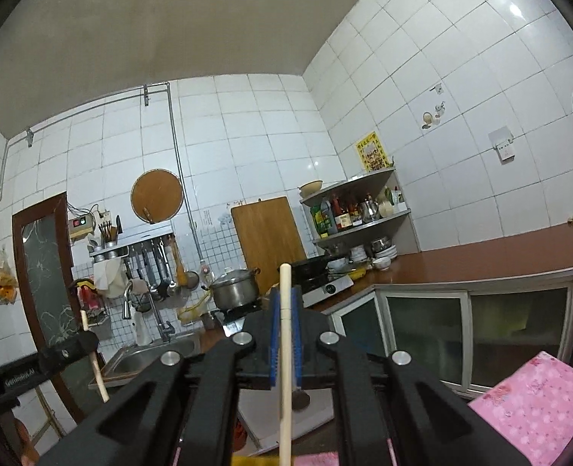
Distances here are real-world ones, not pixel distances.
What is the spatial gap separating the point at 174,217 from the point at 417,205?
1.64 metres

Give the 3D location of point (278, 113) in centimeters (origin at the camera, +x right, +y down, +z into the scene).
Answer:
(-7.0, -105.1, 188.0)

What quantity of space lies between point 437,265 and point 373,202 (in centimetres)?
63.8

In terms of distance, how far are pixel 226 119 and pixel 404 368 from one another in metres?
1.95

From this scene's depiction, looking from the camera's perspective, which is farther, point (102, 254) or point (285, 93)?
point (285, 93)

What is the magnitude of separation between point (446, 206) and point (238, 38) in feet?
6.51

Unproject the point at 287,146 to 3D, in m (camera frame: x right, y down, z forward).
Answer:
(0.009, -0.718, 1.847)

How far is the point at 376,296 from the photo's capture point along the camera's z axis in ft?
3.89

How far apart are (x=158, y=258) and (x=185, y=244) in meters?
0.20

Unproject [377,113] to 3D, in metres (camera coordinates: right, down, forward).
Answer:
(0.682, -0.894, 1.500)

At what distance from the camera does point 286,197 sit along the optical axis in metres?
1.74

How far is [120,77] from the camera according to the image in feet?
4.00

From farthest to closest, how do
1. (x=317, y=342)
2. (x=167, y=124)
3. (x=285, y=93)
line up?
(x=285, y=93) > (x=167, y=124) > (x=317, y=342)

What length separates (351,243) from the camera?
1768 millimetres

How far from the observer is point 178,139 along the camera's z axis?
1499mm

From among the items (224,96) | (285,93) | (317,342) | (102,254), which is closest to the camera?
(317,342)

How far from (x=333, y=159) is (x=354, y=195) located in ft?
1.65

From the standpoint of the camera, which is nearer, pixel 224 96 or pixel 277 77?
pixel 224 96

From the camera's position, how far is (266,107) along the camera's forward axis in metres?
1.85

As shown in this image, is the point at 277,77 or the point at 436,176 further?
the point at 277,77

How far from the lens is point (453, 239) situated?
1.23 m

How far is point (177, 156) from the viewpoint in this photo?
1.47m

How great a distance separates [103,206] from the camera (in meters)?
1.22
